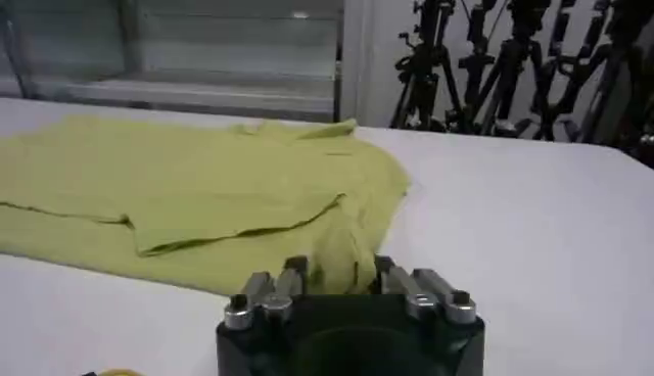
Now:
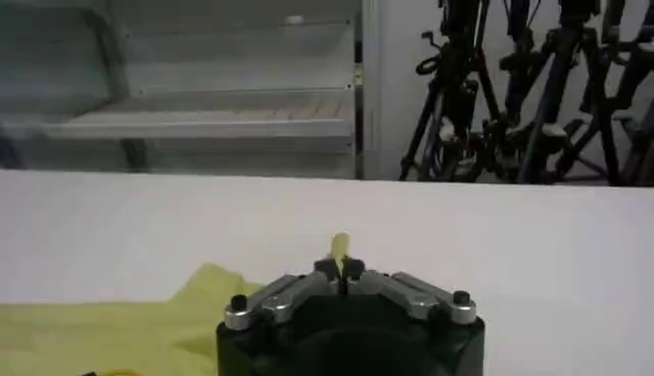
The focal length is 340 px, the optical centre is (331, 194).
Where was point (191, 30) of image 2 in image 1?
[203, 15]
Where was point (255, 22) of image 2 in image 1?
[260, 13]
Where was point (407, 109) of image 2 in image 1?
[388, 102]
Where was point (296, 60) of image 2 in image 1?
[293, 50]
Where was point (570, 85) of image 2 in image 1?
[522, 88]
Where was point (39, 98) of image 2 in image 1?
[66, 62]
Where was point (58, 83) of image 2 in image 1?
[83, 50]
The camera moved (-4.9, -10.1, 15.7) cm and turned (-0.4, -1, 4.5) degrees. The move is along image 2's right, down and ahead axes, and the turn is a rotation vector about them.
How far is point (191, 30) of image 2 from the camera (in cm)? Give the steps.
Match in image 1: (203, 15)
Lens distortion: small
Without the rotation = (203, 15) rotated by (0.4, 1, -4.5) degrees = (196, 24)
Parallax in y = 24 - 30 = -6 px, too small to triangulate
Depth ≈ 113.7 cm
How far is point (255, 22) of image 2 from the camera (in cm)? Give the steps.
Match in image 1: (260, 13)
Lens distortion: small
Without the rotation = (260, 13) rotated by (0.4, 1, -4.5) degrees = (252, 17)
Parallax in y = 17 - 22 = -5 px, too small to triangulate
Depth ≈ 109.3 cm
